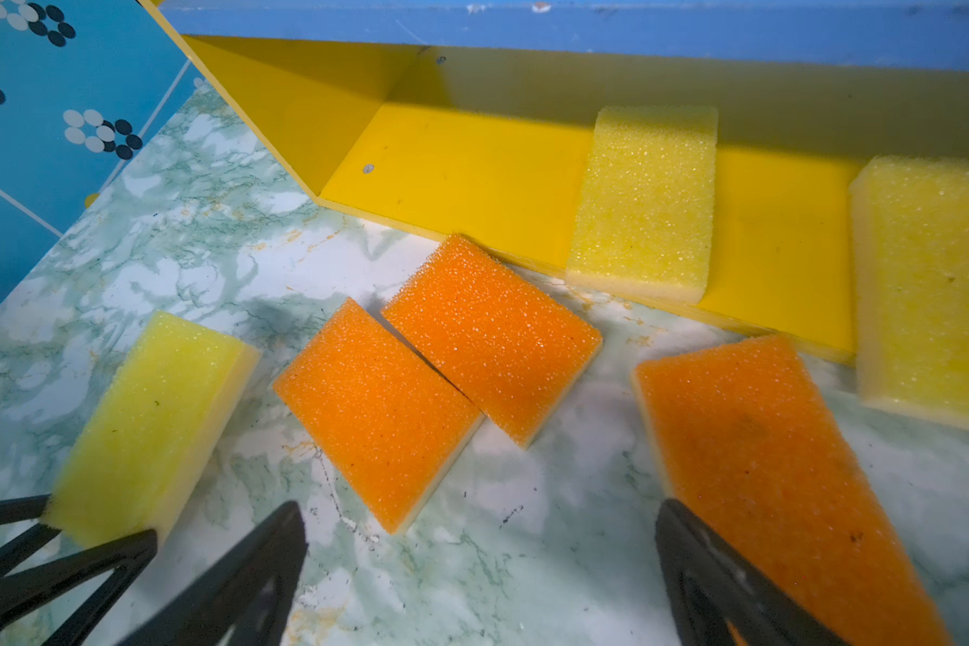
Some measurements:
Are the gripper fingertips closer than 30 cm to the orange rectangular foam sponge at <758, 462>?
Yes
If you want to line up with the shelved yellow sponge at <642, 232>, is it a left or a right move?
right
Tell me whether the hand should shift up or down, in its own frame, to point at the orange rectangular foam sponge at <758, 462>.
Down
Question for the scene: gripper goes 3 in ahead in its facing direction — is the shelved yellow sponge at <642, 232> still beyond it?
Yes
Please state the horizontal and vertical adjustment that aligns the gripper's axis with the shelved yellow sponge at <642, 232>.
Right by 9.3 cm and up by 3.8 cm
